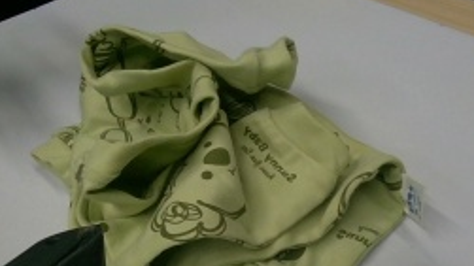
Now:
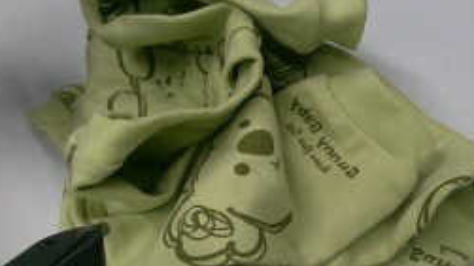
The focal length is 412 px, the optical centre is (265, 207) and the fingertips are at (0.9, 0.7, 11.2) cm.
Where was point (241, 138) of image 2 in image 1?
[206, 154]
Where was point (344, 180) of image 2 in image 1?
[285, 183]
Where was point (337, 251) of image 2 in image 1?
[281, 232]
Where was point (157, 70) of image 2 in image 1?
[139, 111]
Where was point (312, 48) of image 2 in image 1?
[257, 89]
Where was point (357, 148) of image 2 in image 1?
[294, 160]
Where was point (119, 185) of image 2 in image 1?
[116, 192]
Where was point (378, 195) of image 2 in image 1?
[310, 192]
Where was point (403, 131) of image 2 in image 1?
[324, 145]
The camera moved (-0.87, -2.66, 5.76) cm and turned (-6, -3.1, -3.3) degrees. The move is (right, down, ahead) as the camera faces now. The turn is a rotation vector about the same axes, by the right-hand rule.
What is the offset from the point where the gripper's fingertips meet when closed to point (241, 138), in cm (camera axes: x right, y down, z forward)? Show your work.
In image 1: (206, 154)
Lens distortion: small
With the camera's turn undone = (206, 154) rotated by (6, 3.1, 3.3) degrees = (232, 107)
Parallax in y = 107 - 138 = -31 px
Pixels from centre = 107 - 207 = -100 px
Depth = (focal length * move down - pixels from centre * move ahead) / parallax = (412 * (-2.66) - (-100) * 5.76) / (-31) = (-1095.92 - (-576)) / (-31) = -519.92 / (-31) = 16.8 cm
Right of the camera = (x - centre x) * depth / focal length = (241 - 265) * 16.8 / 412 = -1.0 cm
Down from the camera = (y - centre y) * depth / focal length = (138 - 207) * 16.8 / 412 = -2.8 cm
Offset = (right, down, depth) - fingertips = (-1.0, -2.8, 16.8) - (0.9, 0.7, 11.2) = (-1.9, -3.5, 5.6) cm
Between the fingers? no
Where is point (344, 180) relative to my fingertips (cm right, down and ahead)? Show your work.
In image 1: (285, 183)
Lens distortion: small
With the camera's turn undone = (285, 183) rotated by (6, 3.1, 3.3) degrees = (310, 141)
Parallax in y = 141 - 180 = -39 px
Pixels from centre = 141 - 207 = -66 px
Depth = (focal length * move down - pixels from centre * move ahead) / parallax = (412 * (-2.66) - (-66) * 5.76) / (-39) = (-1095.92 - (-380.16)) / (-39) = -715.76 / (-39) = 18.4 cm
Right of the camera = (x - centre x) * depth / focal length = (344 - 265) * 18.4 / 412 = 3.5 cm
Down from the camera = (y - centre y) * depth / focal length = (180 - 207) * 18.4 / 412 = -1.2 cm
Offset = (right, down, depth) - fingertips = (3.5, -1.2, 18.4) - (0.9, 0.7, 11.2) = (2.6, -1.9, 7.2) cm
Between the fingers? no
